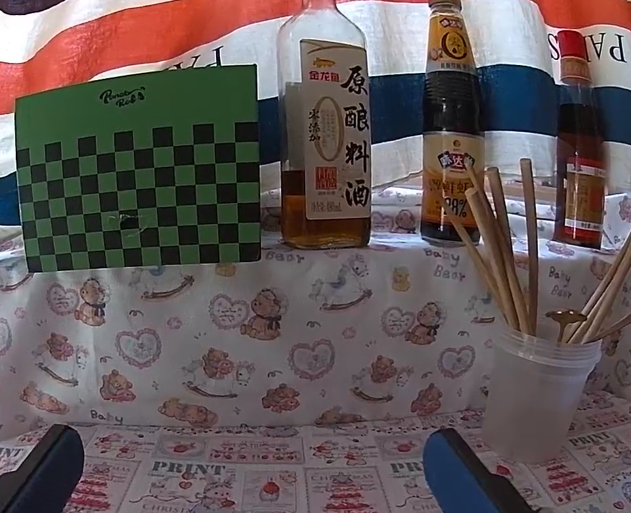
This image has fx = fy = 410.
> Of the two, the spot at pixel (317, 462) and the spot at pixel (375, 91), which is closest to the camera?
The spot at pixel (317, 462)
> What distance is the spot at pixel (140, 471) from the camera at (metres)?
0.237 m
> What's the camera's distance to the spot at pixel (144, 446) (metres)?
0.268 m
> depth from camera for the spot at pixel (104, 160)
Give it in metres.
0.233 m
